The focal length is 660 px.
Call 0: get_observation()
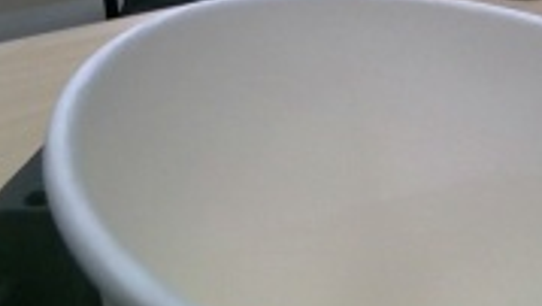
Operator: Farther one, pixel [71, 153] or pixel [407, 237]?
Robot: Pixel [407, 237].
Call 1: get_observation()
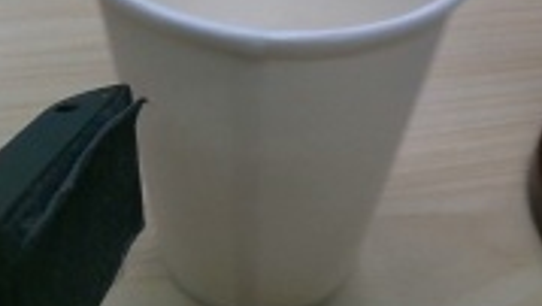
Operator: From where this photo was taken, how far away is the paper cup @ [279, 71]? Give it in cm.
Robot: 10.0 cm.
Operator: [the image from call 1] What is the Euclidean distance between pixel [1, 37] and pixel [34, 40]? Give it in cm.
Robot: 1.2 cm.
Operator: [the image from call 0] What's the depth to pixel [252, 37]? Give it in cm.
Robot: 9.4 cm.
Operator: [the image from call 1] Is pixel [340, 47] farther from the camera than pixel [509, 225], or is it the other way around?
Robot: Pixel [509, 225].
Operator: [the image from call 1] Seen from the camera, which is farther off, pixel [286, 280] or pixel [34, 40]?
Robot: Pixel [34, 40].
